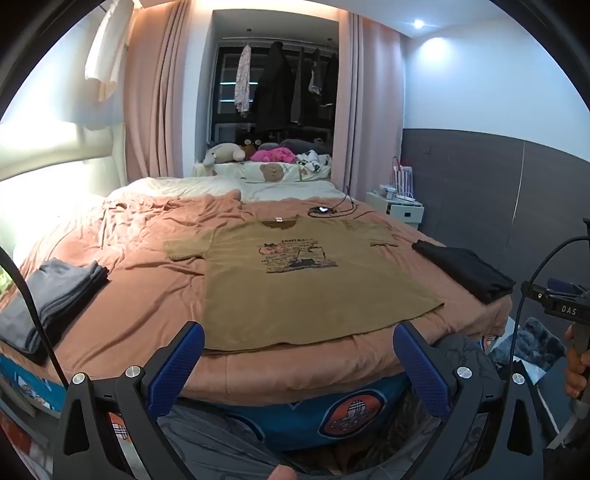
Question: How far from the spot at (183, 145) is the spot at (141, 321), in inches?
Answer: My estimate is 67.4 in.

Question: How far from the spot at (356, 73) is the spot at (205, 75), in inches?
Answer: My estimate is 51.9 in.

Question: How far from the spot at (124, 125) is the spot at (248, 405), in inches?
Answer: My estimate is 81.6 in.

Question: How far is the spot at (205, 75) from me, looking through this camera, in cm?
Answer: It's 141.4 cm away.

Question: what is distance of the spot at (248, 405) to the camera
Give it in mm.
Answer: Roughly 290 mm.

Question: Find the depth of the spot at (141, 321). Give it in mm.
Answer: I'd estimate 353 mm.

